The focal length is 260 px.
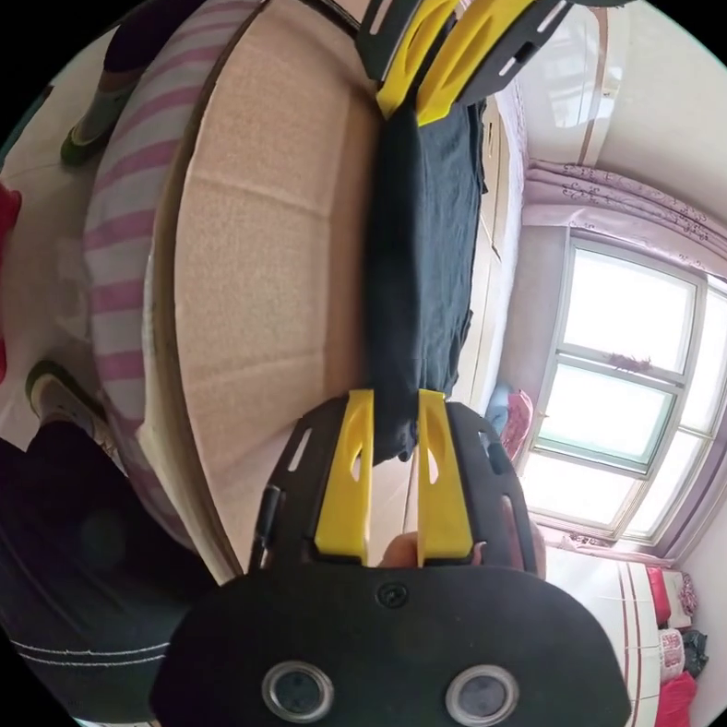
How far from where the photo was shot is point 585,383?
236.3 cm

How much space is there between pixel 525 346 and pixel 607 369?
3.635 ft

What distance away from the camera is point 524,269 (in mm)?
2360

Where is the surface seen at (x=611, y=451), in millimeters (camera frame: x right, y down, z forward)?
(3223, 1060, 2252)

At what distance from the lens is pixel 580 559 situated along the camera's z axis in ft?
6.337

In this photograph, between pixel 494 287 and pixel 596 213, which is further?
pixel 596 213

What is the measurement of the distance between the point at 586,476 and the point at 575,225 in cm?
314.6

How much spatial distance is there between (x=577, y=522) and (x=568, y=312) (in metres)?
3.112

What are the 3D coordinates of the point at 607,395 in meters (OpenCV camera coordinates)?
(2.901, 0.290, 2.208)

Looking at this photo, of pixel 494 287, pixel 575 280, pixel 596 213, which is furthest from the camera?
pixel 575 280

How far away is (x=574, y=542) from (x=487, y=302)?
384.1 cm

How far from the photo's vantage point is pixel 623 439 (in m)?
2.131

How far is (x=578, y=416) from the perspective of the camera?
2467 millimetres

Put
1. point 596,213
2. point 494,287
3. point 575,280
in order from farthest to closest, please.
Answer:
1. point 575,280
2. point 596,213
3. point 494,287

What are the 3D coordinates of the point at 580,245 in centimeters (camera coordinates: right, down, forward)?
(243.8, -146.5, 218.4)

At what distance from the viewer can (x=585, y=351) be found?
232.6 cm

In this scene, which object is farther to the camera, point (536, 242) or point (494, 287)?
point (536, 242)

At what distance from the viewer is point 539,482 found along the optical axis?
2844 millimetres

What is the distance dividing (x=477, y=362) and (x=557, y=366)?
2.445 m

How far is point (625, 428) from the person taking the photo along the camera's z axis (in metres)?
2.096

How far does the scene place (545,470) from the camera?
2.763 m

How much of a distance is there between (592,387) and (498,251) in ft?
8.659

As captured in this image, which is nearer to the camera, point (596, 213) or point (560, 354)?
point (596, 213)
